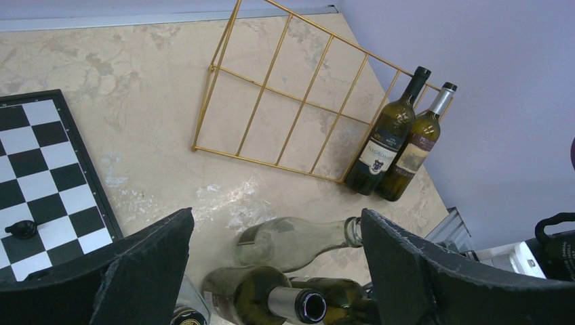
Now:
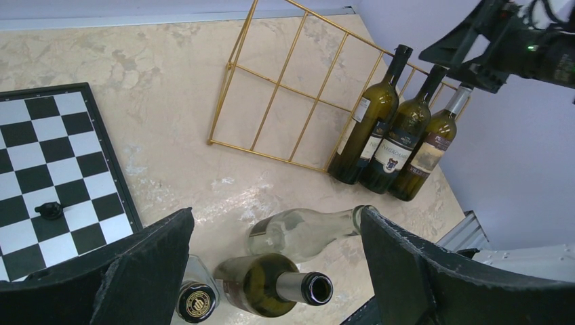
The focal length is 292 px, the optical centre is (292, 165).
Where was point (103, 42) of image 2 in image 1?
[75, 46]
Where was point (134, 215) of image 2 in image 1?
[116, 229]
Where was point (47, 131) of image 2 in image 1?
[17, 143]
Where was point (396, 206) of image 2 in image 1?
[382, 206]
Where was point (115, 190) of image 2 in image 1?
[94, 203]
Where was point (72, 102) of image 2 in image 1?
[43, 111]
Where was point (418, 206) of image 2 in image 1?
[404, 206]
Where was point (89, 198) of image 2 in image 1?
[65, 214]
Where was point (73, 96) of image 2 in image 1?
[44, 104]
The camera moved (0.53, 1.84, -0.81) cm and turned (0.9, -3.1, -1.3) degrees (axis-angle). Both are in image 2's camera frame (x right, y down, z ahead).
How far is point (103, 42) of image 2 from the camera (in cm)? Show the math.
Same point in image 1: (75, 46)
Lens distortion: small
Corrected for the turn = (75, 46) rotated by (-0.9, 3.1, 1.3) degrees = (102, 51)
Disparity in y = 51 − 42 = 9 px, too small to triangulate
Estimated depth ≈ 52.9 cm
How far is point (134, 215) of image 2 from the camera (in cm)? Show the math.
Same point in image 1: (116, 229)
Lens distortion: small
Corrected for the turn = (116, 229) rotated by (-0.9, 3.1, 1.3) degrees = (135, 228)
Disparity in y = 228 − 215 = 13 px
Pixels from centre = 228 − 165 = 63 px
Depth = (focal length × move down − pixels from centre × move ahead) ÷ disparity = (292 × 1.84 − 63 × (-0.81)) ÷ 13 = (537.28 − (-51.03)) ÷ 13 = 588.31 ÷ 13 = 45.3 cm
